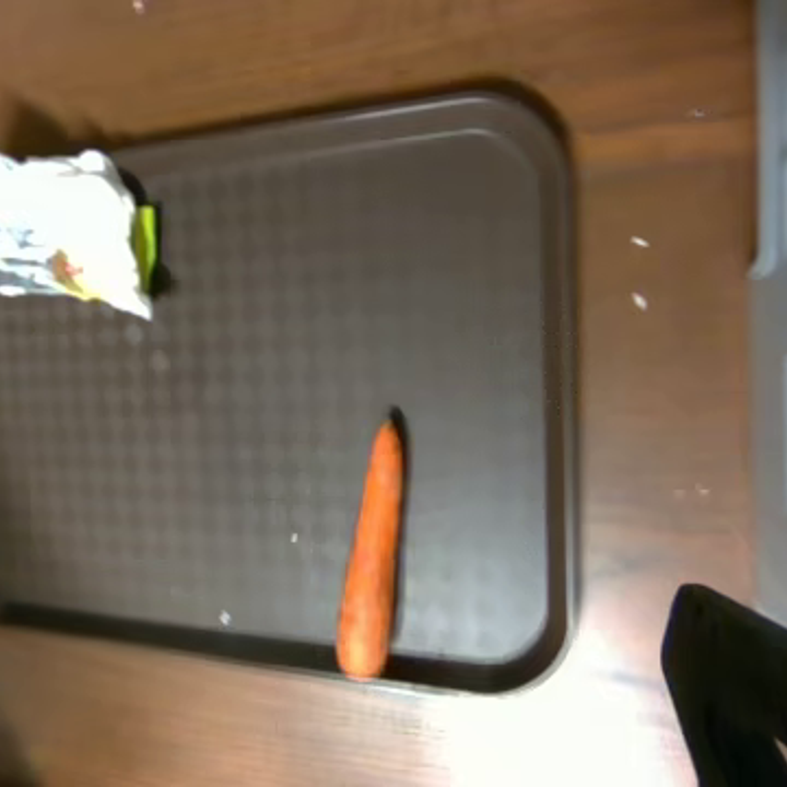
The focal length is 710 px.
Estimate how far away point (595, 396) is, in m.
0.338
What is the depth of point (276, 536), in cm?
40.5
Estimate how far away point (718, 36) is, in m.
0.306
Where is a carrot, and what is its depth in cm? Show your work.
Location: (366, 611)
Endpoints: (357, 679), (393, 425)
Size in pixels = sqrt((393 - 357)^2 + (679 - 425)^2) = 257 px
Physical size: about 13.2 cm
Depth = focal length * physical size / size in pixels = 710 * 13.2 / 257 = 36.5 cm
